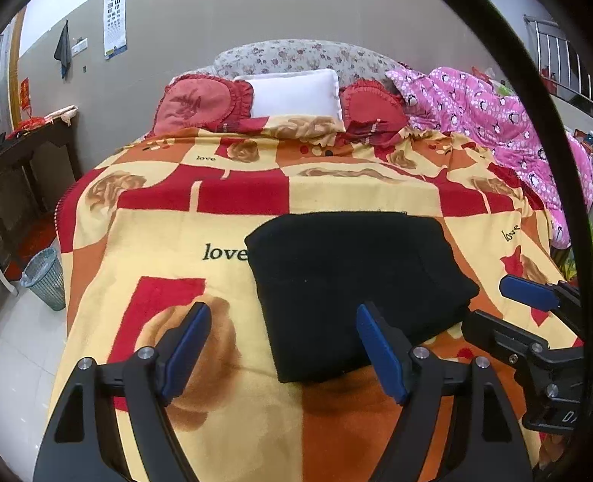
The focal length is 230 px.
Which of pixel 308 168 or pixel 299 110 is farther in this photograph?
pixel 299 110

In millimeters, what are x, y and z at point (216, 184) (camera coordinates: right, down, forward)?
(-107, -75, 295)

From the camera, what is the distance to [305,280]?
6.97 inches

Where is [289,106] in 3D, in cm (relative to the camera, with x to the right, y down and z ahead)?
(-1.7, -45.9, 70.7)

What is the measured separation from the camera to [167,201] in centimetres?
28.3

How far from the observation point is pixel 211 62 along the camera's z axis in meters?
0.903

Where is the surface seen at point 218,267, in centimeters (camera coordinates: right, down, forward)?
(-8.6, 2.9, 24.8)

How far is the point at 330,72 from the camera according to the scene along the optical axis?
2.425ft

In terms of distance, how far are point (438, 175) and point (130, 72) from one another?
161.8 centimetres

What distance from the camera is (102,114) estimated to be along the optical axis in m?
0.958

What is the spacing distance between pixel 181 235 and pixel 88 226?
30.2cm

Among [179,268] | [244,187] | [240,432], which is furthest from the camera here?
[244,187]

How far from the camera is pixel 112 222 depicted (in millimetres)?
261

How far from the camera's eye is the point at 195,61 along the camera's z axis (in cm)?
88.5

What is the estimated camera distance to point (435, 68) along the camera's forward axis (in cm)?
93.7

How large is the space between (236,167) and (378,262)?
48.6cm

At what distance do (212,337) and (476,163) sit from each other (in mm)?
891

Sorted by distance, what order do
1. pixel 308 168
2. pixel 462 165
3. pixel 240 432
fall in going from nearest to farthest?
pixel 240 432, pixel 308 168, pixel 462 165

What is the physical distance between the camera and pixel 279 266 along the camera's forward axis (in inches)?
7.26

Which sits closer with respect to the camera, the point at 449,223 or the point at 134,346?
the point at 134,346

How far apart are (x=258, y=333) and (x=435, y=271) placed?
0.573 feet

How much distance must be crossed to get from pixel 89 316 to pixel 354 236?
296mm

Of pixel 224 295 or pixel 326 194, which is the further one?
pixel 326 194
